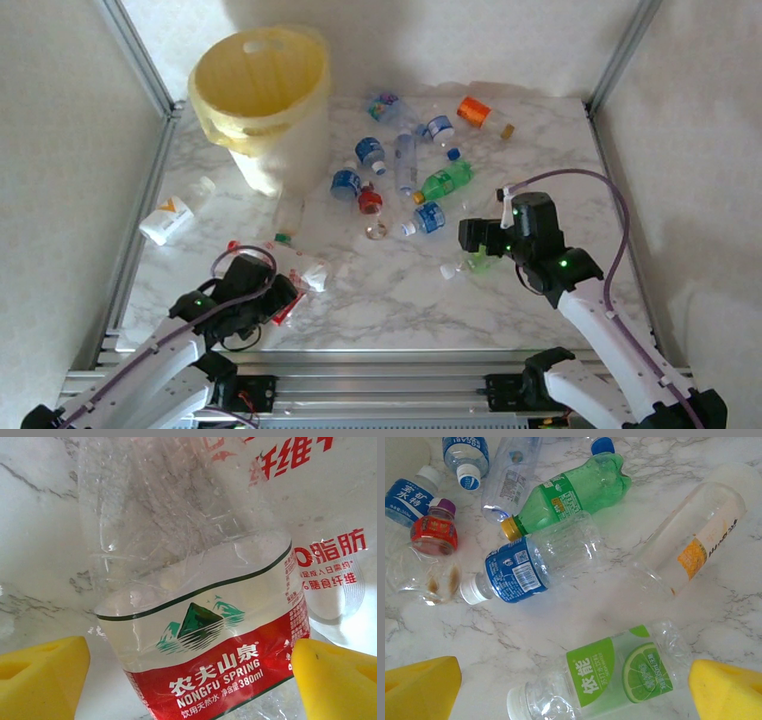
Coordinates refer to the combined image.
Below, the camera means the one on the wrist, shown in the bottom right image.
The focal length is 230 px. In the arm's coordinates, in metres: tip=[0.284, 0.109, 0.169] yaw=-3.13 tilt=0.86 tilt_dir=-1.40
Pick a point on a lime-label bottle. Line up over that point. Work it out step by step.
Lime-label bottle: at (620, 672)
Where the gripper would land: (598, 676)
Offset right in the picture ~ 0.017 m
Offset up in the picture ~ 0.003 m
Picture right, in the arm's axes = (cos(yaw), sin(yaw)) = (cos(-3.13), sin(-3.13)) = (-1.000, -0.012)
Picture up, in the arm's axes = (-sin(yaw), cos(yaw)) = (0.012, -1.000)
Move = offset right * picture right + offset up * picture up = 0.017 * (-1.000, -0.012) + 0.003 * (0.012, -1.000) = (-0.017, -0.003) m
Target = tip + move = (0.284, 0.109) + (-0.017, -0.003) = (0.267, 0.106) m
Length of the move = sqrt((-0.017)**2 + (-0.003)**2) = 0.017 m
Already lined up (within 0.02 m)? 0.017 < 0.02, so yes
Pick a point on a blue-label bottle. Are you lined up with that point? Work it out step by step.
Blue-label bottle: at (535, 563)
Where the gripper would land: (598, 676)
Offset right in the picture ~ -0.058 m
Offset up in the picture ~ 0.103 m
Picture right, in the arm's axes = (cos(yaw), sin(yaw)) = (cos(-3.13), sin(-3.13)) = (-1.000, -0.012)
Picture up, in the arm's axes = (-sin(yaw), cos(yaw)) = (0.012, -1.000)
Move = offset right * picture right + offset up * picture up = -0.058 * (-1.000, -0.012) + 0.103 * (0.012, -1.000) = (0.059, -0.102) m
Target = tip + move = (0.284, 0.109) + (0.059, -0.102) = (0.343, 0.007) m
Length of the move = sqrt(0.059**2 + (-0.102)**2) = 0.118 m
Lined up (within 0.02 m)? 0.118 >= 0.02, so no
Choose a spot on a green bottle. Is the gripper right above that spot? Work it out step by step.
Green bottle: at (567, 496)
Where the gripper would land: (598, 676)
Offset right in the picture ~ -0.026 m
Offset up in the picture ~ 0.181 m
Picture right, in the arm's axes = (cos(yaw), sin(yaw)) = (cos(-3.13), sin(-3.13)) = (-1.000, -0.012)
Picture up, in the arm's axes = (-sin(yaw), cos(yaw)) = (0.012, -1.000)
Move = offset right * picture right + offset up * picture up = -0.026 * (-1.000, -0.012) + 0.181 * (0.012, -1.000) = (0.028, -0.181) m
Target = tip + move = (0.284, 0.109) + (0.028, -0.181) = (0.312, -0.072) m
Length of the move = sqrt(0.028**2 + (-0.181)**2) = 0.183 m
Lined up (within 0.02 m)? 0.183 >= 0.02, so no
